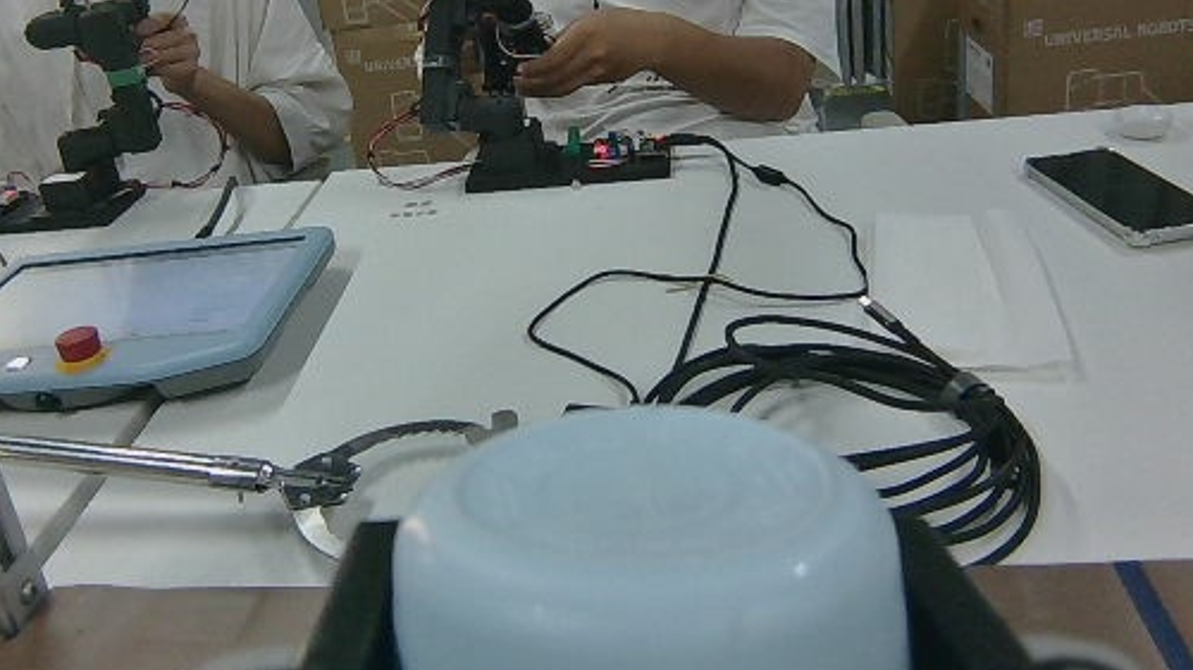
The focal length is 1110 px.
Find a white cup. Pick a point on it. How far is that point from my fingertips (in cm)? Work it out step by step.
Where the fingertips would meet: at (637, 571), depth ~ 16.0 cm
White cup: at (671, 575), depth ~ 11.0 cm
Ahead = object depth - fingertip depth = 11.0 - 16.0 = -5.0 cm
Right of the fingertips ~ 0.0 cm
Down from the fingertips ~ -1.8 cm
Distance = sqrt(ahead**2 + right**2 + down**2) = sqrt((-5.0)**2 + 0.0**2 + (-1.8)**2) = 5.3 cm
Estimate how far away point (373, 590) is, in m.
0.132
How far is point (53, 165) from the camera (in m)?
1.436
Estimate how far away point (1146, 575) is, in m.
0.424
